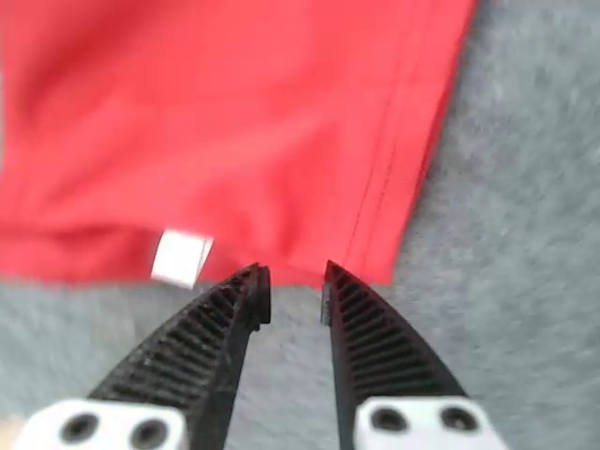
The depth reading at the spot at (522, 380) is 20.5 cm.
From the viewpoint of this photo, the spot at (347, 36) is 16.3 cm away.
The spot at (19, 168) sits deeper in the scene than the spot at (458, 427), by 11.2 cm.
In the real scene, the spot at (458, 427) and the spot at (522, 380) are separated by 15.8 cm, point to point.
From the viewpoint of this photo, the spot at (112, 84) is 17.4 cm away.
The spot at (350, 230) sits 18.6 cm from the camera.
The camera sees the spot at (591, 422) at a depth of 21.0 cm.
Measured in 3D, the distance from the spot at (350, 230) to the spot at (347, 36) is 7.8 cm.
